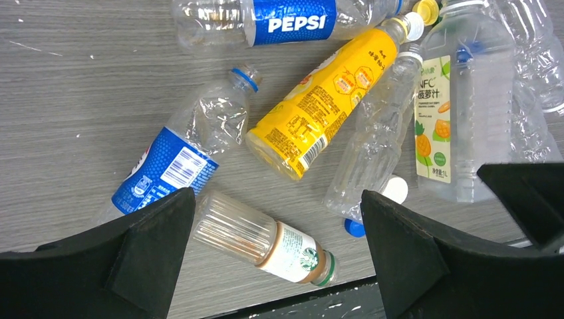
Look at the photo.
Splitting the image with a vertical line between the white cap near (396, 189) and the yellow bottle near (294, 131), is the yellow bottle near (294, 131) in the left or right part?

left

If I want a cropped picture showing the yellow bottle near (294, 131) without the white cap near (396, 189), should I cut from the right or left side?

right

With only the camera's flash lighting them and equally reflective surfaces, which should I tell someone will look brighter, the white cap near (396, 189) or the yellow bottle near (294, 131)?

the yellow bottle

